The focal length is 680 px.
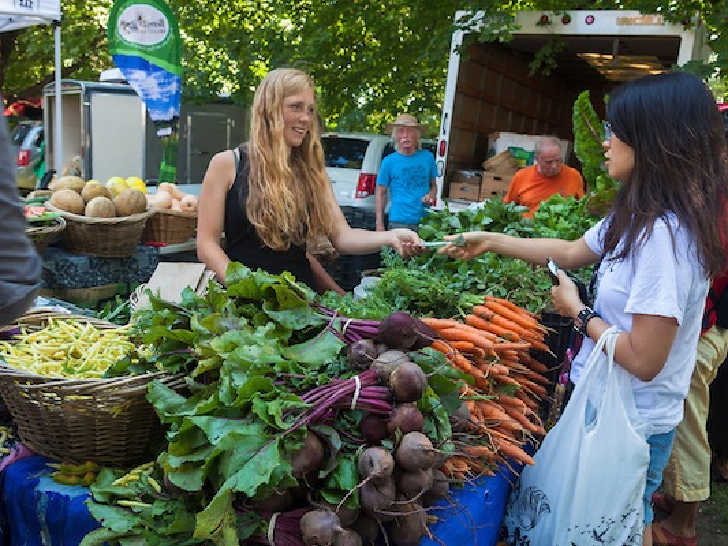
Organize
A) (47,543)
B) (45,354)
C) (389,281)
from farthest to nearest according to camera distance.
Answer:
(389,281)
(45,354)
(47,543)

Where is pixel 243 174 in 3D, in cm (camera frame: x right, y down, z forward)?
(-52, -43, 292)

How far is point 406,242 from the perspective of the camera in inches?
122

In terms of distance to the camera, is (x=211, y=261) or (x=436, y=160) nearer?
(x=211, y=261)

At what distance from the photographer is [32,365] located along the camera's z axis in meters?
2.15

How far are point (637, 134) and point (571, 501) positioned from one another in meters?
1.15

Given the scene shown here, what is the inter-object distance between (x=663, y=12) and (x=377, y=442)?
6327 millimetres

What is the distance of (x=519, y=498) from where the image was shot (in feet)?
7.79

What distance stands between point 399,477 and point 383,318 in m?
0.59

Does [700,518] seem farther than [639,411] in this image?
Yes

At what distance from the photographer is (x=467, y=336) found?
2.40 m

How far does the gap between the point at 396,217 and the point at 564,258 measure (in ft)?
16.1

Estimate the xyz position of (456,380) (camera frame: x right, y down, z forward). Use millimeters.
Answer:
(278, 322, 2058)

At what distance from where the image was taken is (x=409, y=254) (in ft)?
10.1

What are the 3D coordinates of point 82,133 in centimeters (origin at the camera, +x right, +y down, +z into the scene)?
(-485, -241, 1152)

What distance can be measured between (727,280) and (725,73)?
433 cm

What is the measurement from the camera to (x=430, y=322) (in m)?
2.45

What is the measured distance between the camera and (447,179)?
26.2 feet

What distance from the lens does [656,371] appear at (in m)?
2.03

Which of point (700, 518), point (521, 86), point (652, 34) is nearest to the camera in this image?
point (700, 518)

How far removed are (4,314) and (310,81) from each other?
1908 mm

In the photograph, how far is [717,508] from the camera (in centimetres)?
415

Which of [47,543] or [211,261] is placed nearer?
[47,543]
